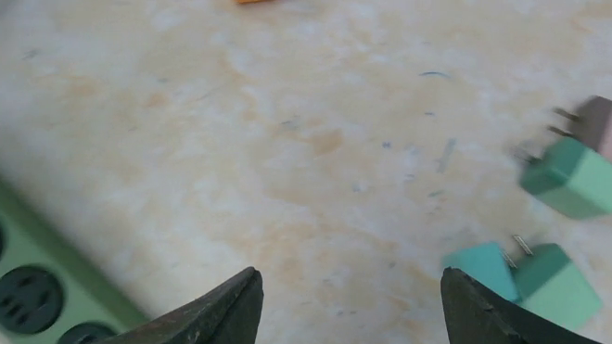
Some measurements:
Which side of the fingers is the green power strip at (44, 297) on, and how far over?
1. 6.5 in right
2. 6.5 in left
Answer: 2. 6.5 in left
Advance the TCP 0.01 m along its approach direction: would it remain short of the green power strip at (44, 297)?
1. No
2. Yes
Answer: 2. Yes
